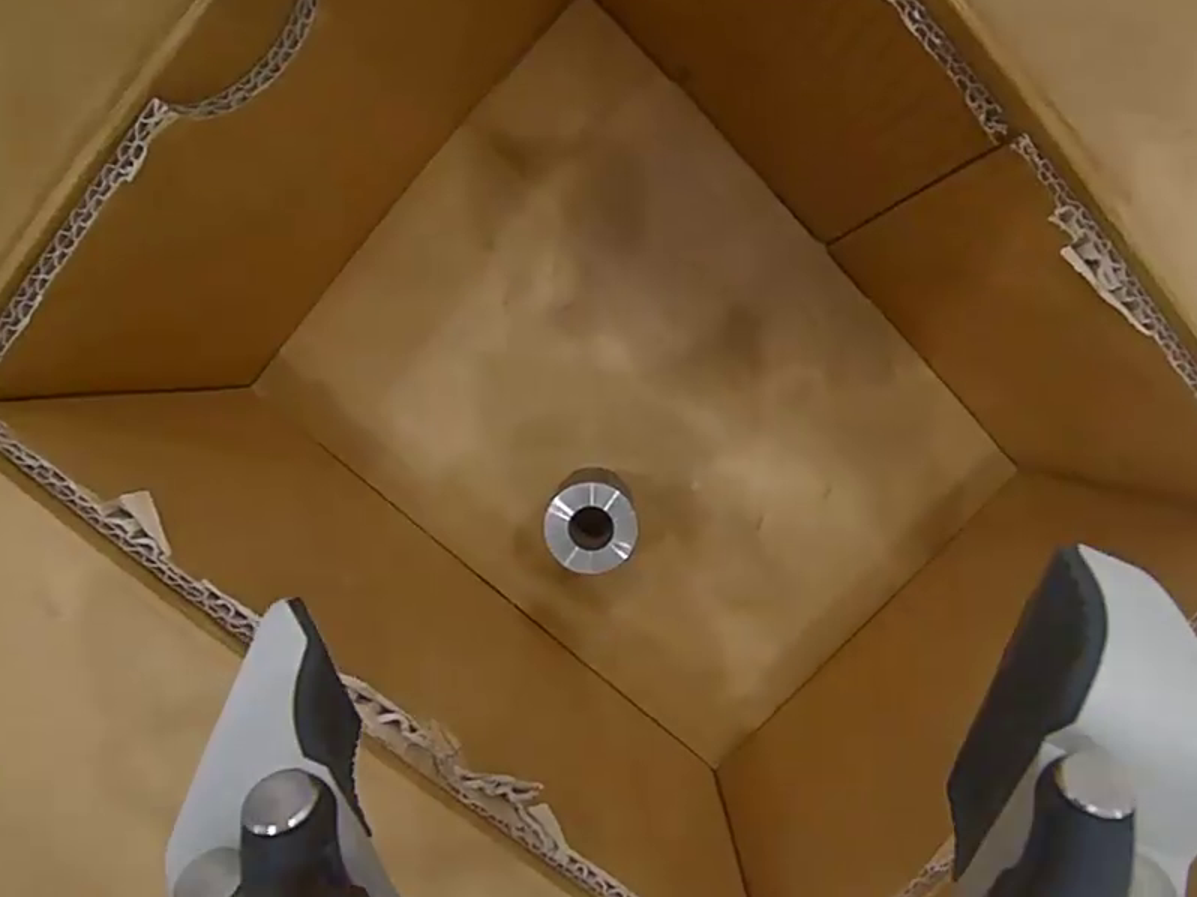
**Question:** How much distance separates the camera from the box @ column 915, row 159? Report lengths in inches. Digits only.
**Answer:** 8.4

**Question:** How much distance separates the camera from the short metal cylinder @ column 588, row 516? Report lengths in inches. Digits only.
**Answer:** 11.9

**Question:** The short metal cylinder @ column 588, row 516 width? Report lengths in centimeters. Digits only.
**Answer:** 3.8

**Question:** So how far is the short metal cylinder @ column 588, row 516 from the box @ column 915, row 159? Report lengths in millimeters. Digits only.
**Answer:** 178

